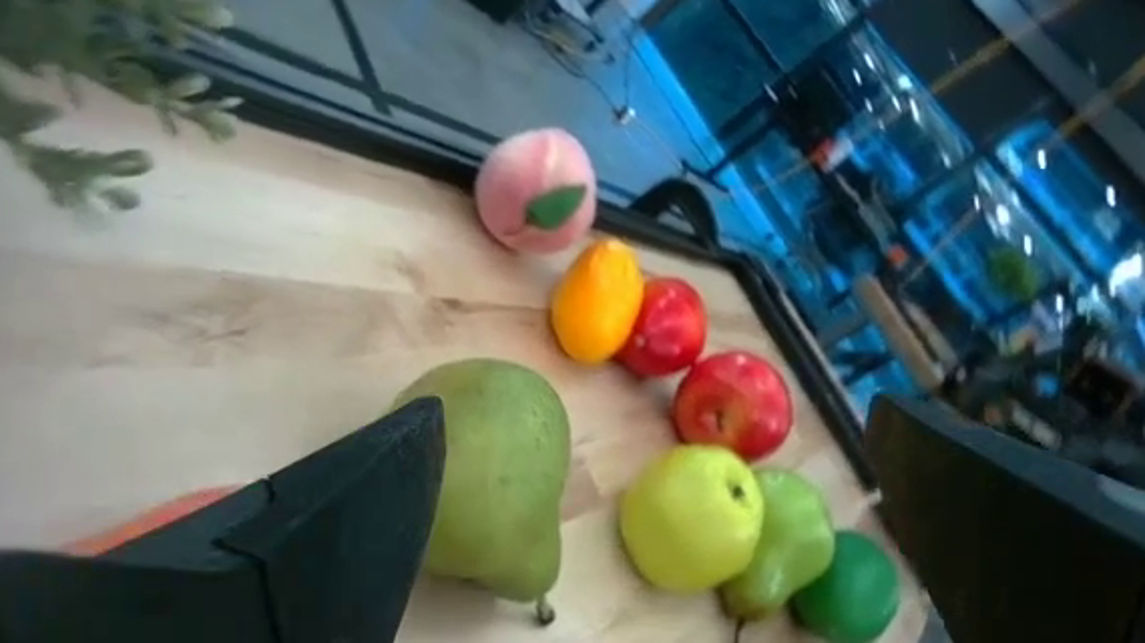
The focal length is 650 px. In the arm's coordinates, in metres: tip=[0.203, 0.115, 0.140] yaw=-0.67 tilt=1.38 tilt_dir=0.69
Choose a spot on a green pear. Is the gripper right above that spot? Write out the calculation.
Green pear: pixel (495, 533)
Spot straight below the gripper: below the picture
Error right in the picture ≈ 0.048 m
Error up in the picture ≈ 0.052 m
Picture right, in the arm's axes = (cos(yaw), sin(yaw)) = (cos(-0.67), sin(-0.67)) = (0.784, -0.621)
Picture up, in the arm's axes = (-sin(yaw), cos(yaw)) = (0.621, 0.784)
Move = error right × picture right + error up × picture up = 0.048 × (0.784, -0.621) + 0.052 × (0.621, 0.784) = (0.070, 0.011) m
Target = tip + move = (0.203, 0.115) + (0.070, 0.011) = (0.273, 0.126) m
Length of the move = √(0.070² + 0.011²) = 0.071 m
Lined up (within 0.02 m)? 0.071 ≥ 0.02, so no
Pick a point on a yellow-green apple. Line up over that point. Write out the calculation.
Yellow-green apple: pixel (692, 515)
Spot straight below the gripper: below the picture
Error right in the picture ≈ 0.163 m
Error up in the picture ≈ 0.121 m
Picture right, in the arm's axes = (cos(yaw), sin(yaw)) = (cos(-0.67), sin(-0.67)) = (0.784, -0.621)
Picture up, in the arm's axes = (-sin(yaw), cos(yaw)) = (0.621, 0.784)
Move = error right × picture right + error up × picture up = 0.163 × (0.784, -0.621) + 0.121 × (0.621, 0.784) = (0.203, -0.006) m
Target = tip + move = (0.203, 0.115) + (0.203, -0.006) = (0.406, 0.109) m
Length of the move = √(0.203² + (-0.006)²) = 0.203 m
Already lined up (within 0.02 m)? 0.203 ≥ 0.02, so no
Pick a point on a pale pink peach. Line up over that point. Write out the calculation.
Pale pink peach: pixel (539, 161)
Spot straight below the gripper: below the picture
Error right in the picture ≈ 0.029 m
Error up in the picture ≈ 0.298 m
Picture right, in the arm's axes = (cos(yaw), sin(yaw)) = (cos(-0.67), sin(-0.67)) = (0.784, -0.621)
Picture up, in the arm's axes = (-sin(yaw), cos(yaw)) = (0.621, 0.784)
Move = error right × picture right + error up × picture up = 0.029 × (0.784, -0.621) + 0.298 × (0.621, 0.784) = (0.208, 0.216) m
Target = tip + move = (0.203, 0.115) + (0.208, 0.216) = (0.411, 0.331) m
Length of the move = √(0.208² + 0.216²) = 0.300 m
Already lined up (within 0.02 m)? 0.300 ≥ 0.02, so no
